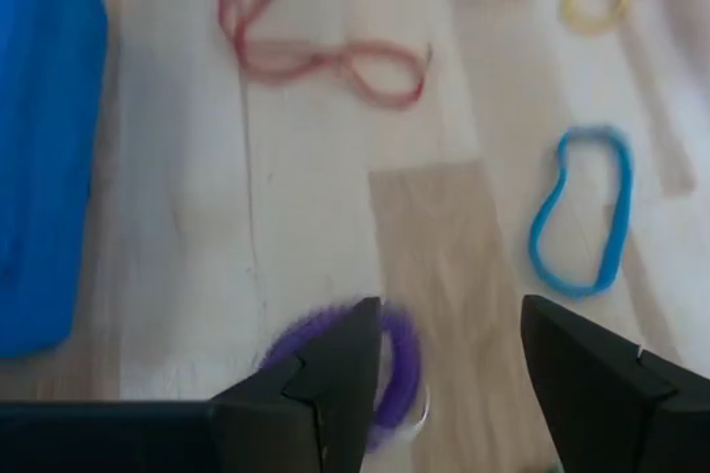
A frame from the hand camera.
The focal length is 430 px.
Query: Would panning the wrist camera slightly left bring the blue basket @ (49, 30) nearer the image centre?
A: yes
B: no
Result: A
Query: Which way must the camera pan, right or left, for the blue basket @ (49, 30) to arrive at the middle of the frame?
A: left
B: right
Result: A
